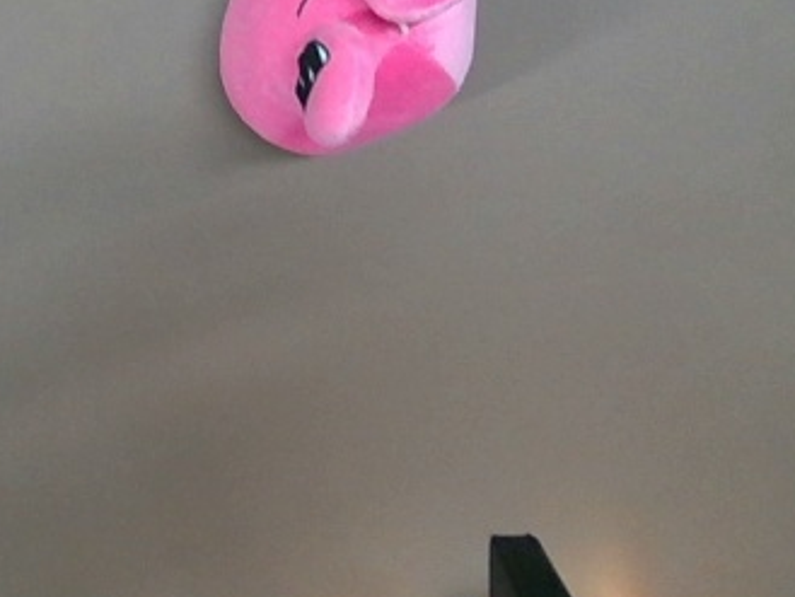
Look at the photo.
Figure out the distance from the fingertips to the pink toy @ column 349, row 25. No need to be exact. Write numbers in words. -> Thirty-five centimetres
